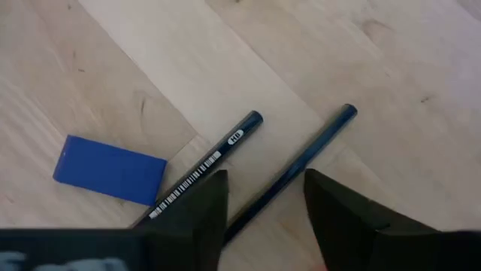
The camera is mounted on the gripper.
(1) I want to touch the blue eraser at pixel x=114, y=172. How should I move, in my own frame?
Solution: 6.2 centimeters to the left; 0.8 centimeters up; 0.9 centimeters back.
